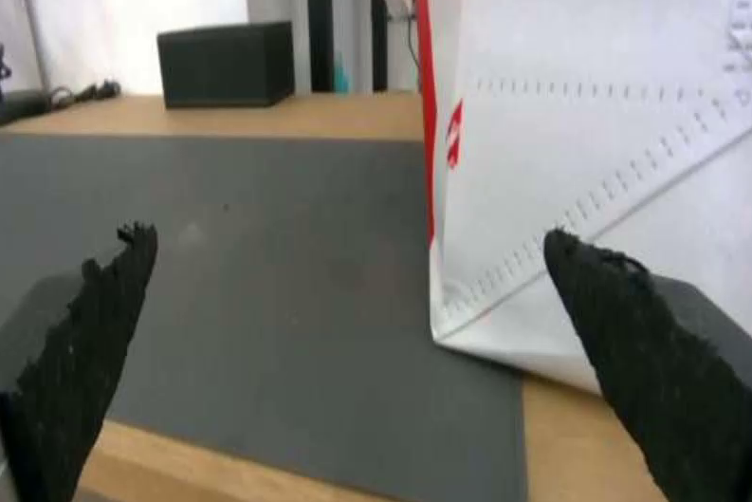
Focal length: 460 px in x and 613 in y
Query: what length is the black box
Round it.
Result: ~0.23 m
